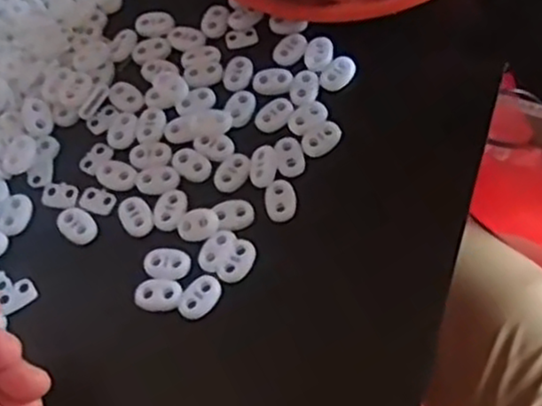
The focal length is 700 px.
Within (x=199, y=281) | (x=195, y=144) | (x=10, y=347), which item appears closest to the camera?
(x=10, y=347)

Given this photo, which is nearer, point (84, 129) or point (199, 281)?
point (199, 281)

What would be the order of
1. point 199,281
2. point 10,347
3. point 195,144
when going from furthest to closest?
point 195,144 > point 199,281 > point 10,347

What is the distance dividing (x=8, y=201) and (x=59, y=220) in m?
0.031

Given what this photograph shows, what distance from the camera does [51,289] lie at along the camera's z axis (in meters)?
0.359

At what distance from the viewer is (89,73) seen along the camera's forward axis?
405 millimetres

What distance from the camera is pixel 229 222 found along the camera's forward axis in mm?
353

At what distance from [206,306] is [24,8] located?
0.706 feet

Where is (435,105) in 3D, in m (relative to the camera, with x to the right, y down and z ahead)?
(0.097, -0.058, 0.402)

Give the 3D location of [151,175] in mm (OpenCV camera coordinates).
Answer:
(-62, -15, 374)

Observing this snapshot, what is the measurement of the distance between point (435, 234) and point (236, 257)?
13.1 centimetres

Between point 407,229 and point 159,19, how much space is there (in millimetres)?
193

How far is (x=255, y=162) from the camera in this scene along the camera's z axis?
366mm

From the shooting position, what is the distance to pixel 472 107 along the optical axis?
0.397 metres

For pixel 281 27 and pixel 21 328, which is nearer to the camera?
pixel 21 328

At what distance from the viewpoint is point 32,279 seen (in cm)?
36.2

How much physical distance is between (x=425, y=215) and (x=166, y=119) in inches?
6.27

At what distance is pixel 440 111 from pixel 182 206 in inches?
6.28

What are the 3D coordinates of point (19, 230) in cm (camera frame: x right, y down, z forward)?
(-12.9, 1.4, 37.5)

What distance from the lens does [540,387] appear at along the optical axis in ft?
1.572

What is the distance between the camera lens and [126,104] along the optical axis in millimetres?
398

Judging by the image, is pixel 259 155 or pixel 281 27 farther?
pixel 281 27

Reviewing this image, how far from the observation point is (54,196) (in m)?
0.380
